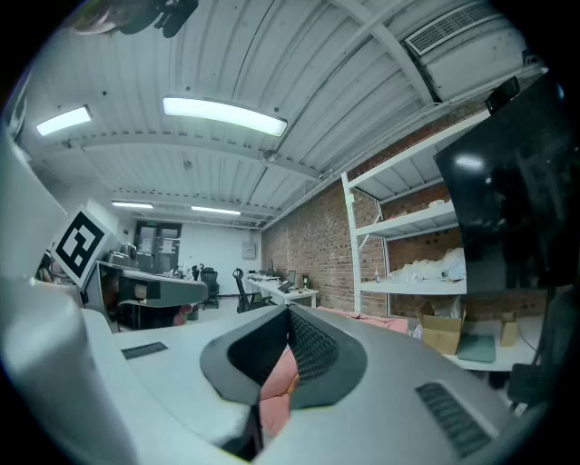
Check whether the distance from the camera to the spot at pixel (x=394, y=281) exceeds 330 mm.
yes
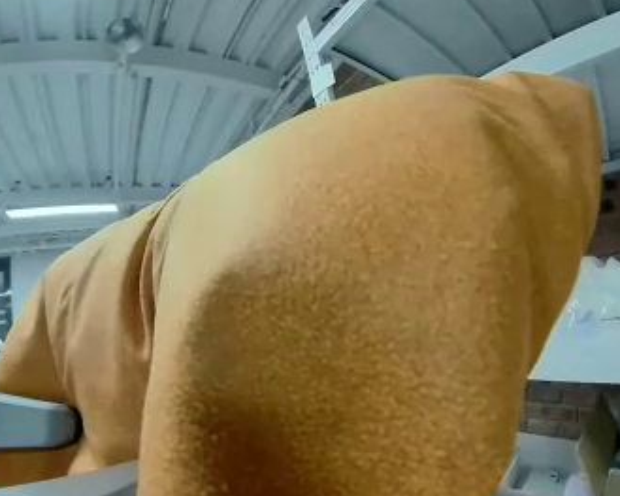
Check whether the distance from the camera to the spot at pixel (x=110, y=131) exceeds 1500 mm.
yes
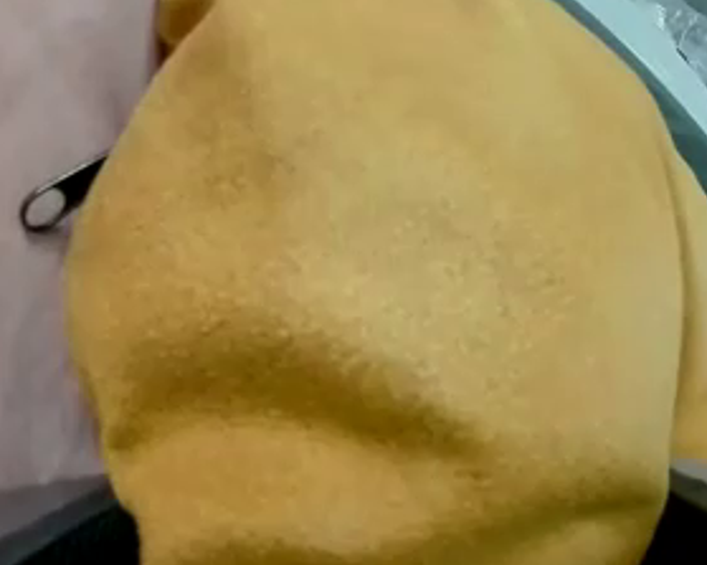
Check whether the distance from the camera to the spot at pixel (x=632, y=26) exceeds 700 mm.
no
